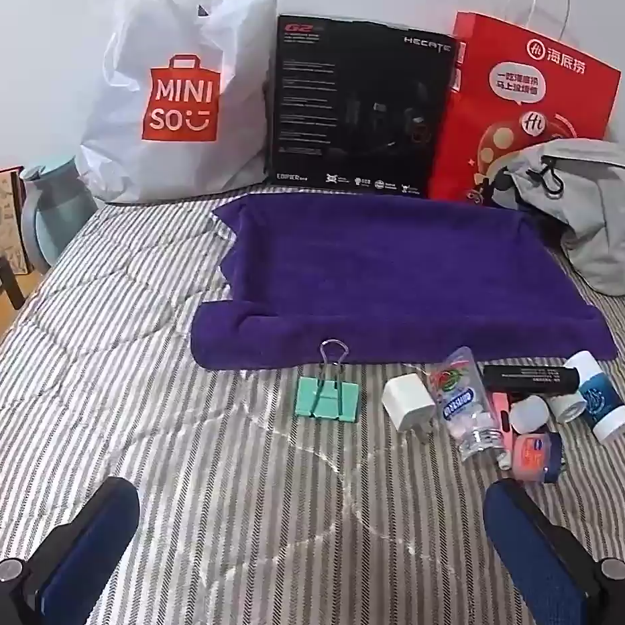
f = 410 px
Would the white plastic charger cube go between two walls 7 centimetres apart?
A. Yes
B. No
-> A.
What is the distance between the camera and the grey-and-white striped quilted cover?
A. 33.0 centimetres
B. 19.9 centimetres
-> B.
Which of the white plastic charger cube and the purple terry towel near 406,280 is at the greater distance from the camera?
A. the white plastic charger cube
B. the purple terry towel
-> B.
